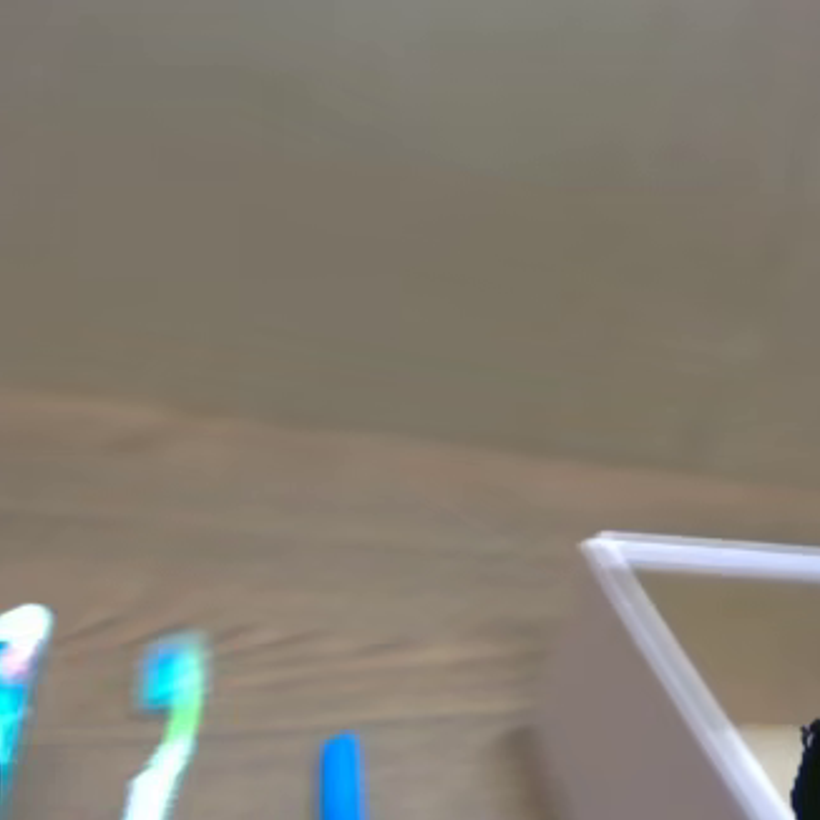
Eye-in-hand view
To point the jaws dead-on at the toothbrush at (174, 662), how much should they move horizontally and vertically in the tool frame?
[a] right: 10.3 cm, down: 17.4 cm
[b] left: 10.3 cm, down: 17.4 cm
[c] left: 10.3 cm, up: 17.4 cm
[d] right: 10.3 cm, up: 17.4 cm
[b] left: 10.3 cm, down: 17.4 cm

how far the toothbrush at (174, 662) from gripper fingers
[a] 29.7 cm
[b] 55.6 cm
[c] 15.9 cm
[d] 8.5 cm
[a] 29.7 cm

